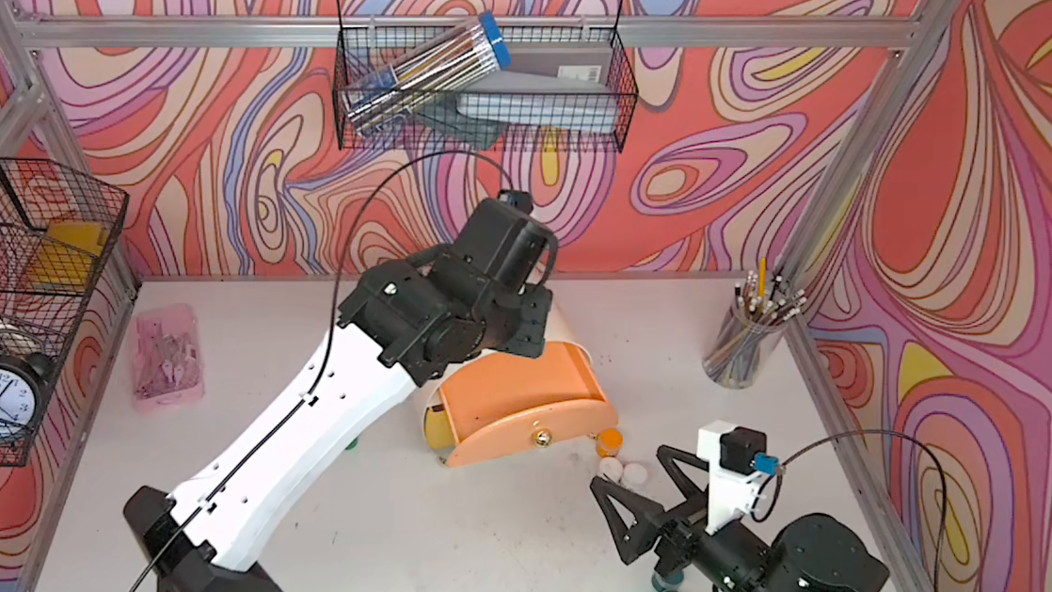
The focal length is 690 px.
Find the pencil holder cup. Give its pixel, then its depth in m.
(762, 304), 0.968 m
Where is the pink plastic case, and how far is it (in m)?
(165, 360), 1.091 m
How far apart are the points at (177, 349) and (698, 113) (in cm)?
88.8
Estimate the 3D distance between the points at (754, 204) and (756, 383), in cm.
30.8
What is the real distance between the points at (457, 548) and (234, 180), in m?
0.669
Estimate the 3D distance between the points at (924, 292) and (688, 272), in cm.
40.1
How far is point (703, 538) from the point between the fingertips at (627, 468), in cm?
10.6
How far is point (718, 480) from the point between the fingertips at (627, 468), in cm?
11.5
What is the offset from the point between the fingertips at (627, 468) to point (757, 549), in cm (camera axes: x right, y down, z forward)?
8.3, 5.1, -10.1
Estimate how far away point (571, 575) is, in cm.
89.4
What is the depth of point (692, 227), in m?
1.192
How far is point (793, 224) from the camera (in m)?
1.190
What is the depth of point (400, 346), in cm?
46.7
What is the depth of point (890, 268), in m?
0.999
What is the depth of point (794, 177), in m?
1.118
